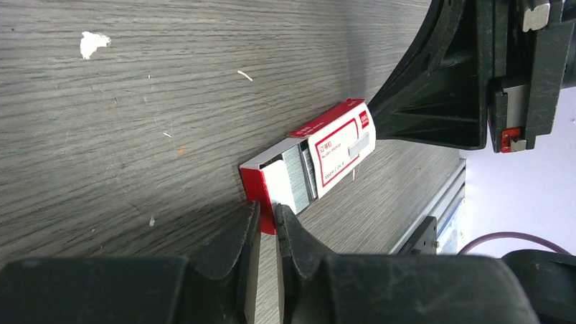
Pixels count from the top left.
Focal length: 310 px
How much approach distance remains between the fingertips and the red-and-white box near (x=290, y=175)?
0.6 in.
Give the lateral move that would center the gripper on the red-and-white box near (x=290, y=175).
Right by 0.5 in.
